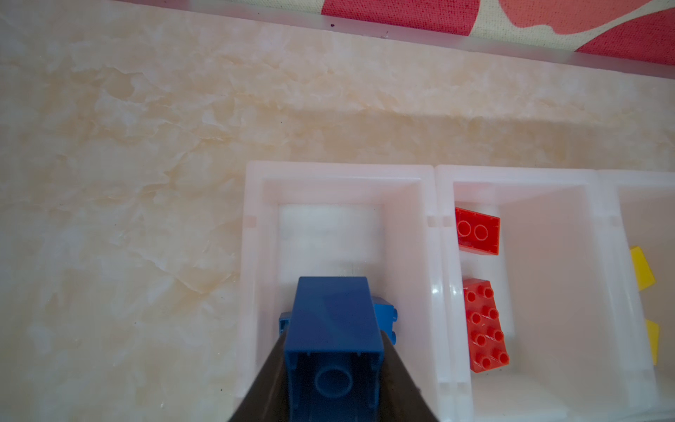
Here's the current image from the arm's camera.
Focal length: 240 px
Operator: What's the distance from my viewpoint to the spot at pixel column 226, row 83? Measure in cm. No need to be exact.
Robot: Roughly 24 centimetres from the viewpoint.
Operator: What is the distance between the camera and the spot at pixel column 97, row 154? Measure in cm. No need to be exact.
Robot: Depth: 21 centimetres.
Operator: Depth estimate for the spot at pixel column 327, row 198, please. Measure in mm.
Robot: Maybe 197 millimetres.
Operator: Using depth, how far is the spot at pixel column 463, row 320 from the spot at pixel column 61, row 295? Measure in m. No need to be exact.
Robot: I'd say 0.30 metres.
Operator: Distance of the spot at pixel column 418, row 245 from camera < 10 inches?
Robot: yes
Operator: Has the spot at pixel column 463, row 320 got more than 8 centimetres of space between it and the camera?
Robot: yes
